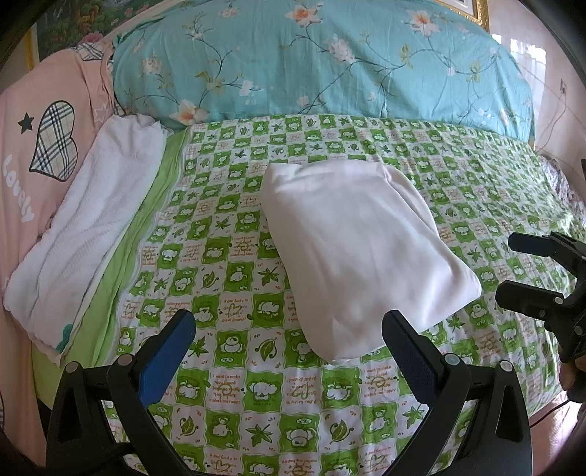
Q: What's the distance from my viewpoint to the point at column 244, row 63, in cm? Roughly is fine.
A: About 39cm from the camera.
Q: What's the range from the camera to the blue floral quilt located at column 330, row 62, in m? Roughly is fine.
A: 0.39m or so.
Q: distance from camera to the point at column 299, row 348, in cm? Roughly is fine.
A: Looks like 23cm.
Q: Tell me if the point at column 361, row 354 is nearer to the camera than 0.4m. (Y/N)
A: Y
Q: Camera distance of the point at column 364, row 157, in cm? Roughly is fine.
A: Roughly 43cm.
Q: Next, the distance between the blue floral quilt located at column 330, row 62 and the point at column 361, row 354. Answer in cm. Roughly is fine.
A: Straight line: 57cm.
